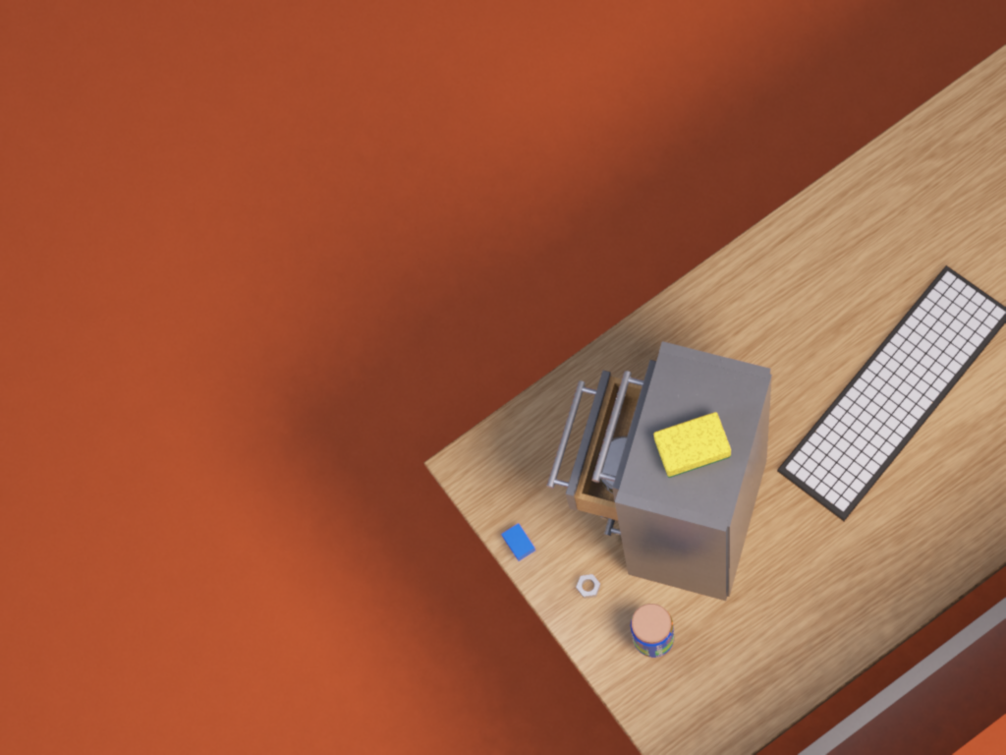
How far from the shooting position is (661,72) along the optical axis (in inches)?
179.16

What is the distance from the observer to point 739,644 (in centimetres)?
328.9

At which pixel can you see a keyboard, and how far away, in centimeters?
(894, 393), 337.5 centimeters

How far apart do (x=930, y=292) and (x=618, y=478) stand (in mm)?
735

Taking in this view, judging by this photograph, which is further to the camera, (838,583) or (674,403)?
(838,583)

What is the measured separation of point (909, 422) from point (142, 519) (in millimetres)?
1687

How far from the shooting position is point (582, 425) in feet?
11.242

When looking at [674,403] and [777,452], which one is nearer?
[674,403]

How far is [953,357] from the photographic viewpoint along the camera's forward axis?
133.39 inches

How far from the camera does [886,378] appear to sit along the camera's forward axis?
3384mm

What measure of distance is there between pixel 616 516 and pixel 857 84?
1.691m

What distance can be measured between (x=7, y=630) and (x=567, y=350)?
124.8 cm

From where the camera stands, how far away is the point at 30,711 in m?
4.236

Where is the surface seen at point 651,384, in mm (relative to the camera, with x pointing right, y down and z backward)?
(206, 10, -2999)

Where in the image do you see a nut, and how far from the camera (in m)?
[584,581], 3.333 m

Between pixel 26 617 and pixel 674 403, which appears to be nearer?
pixel 674 403

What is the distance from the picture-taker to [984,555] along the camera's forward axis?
10.813 ft

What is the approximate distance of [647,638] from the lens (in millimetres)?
3197

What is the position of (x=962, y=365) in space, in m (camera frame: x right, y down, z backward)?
(0.718, -0.019, -3.383)
